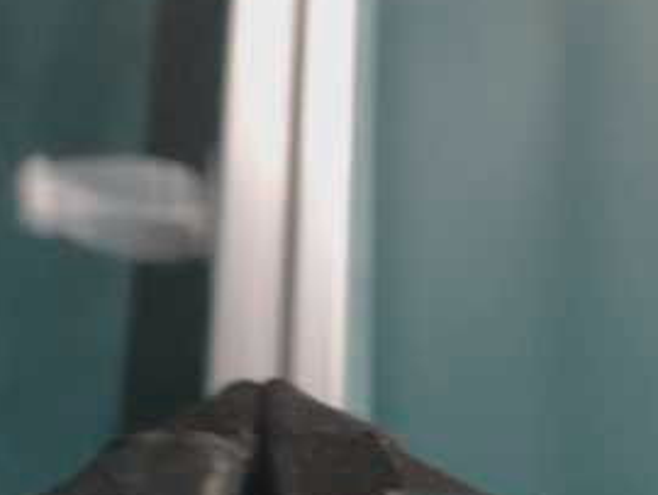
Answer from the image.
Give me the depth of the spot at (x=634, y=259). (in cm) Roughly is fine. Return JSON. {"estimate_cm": 35}
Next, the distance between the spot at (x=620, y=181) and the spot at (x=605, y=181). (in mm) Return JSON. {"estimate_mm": 3}
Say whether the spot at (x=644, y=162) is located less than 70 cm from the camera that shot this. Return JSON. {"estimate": true}
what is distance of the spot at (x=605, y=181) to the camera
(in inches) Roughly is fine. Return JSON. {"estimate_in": 14}
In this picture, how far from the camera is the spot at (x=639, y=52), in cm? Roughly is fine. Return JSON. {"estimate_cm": 37}
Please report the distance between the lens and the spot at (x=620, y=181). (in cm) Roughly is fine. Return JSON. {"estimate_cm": 36}
